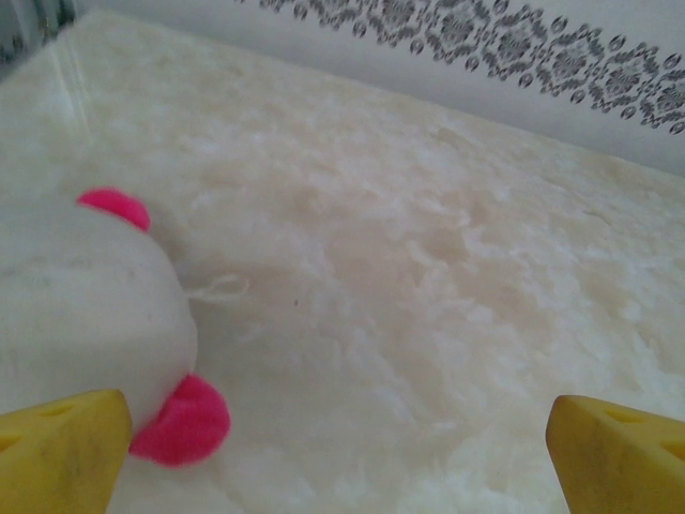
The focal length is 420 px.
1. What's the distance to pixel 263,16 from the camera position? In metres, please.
Around 0.415 m.
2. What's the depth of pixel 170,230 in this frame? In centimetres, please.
Around 26.8 cm.
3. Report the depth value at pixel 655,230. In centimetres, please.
Around 39.6 cm.
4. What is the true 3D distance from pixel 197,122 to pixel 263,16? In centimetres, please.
Around 15.8 cm.
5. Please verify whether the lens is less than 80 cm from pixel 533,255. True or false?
True.
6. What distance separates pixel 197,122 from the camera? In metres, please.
Around 0.338 m.
